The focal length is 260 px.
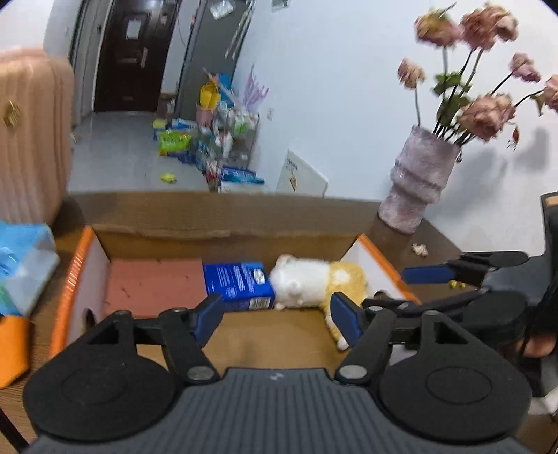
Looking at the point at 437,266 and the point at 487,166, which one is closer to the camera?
the point at 437,266

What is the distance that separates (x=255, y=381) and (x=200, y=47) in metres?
2.91

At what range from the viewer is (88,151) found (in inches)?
82.22

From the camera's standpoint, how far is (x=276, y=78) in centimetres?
158.3

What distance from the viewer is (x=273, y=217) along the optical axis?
1.490ft

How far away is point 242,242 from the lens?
0.926ft

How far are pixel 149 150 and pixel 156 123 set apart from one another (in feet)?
1.75

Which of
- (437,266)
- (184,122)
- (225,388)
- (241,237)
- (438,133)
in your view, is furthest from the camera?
(184,122)

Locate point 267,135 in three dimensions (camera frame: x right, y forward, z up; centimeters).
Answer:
(-7.1, 169.6, 66.8)

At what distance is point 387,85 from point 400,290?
2.891 ft

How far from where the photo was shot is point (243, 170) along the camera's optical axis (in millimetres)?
1917

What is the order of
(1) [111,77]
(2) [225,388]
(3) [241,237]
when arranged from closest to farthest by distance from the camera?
1. (2) [225,388]
2. (3) [241,237]
3. (1) [111,77]

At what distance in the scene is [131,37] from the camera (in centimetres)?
273.5

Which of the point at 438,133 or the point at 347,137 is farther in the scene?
the point at 347,137

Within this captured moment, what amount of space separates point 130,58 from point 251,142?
3.17m

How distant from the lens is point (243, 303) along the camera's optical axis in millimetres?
260

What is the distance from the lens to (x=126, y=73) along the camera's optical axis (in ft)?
10.07

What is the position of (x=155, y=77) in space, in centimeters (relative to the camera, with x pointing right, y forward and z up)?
(-200.5, 334.5, 254.2)

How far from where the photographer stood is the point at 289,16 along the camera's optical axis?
4.520 ft

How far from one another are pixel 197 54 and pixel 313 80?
5.560 feet

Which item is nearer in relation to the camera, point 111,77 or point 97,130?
point 97,130

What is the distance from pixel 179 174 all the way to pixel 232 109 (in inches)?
29.17

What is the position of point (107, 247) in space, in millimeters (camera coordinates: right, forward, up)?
(-171, 222, -14)
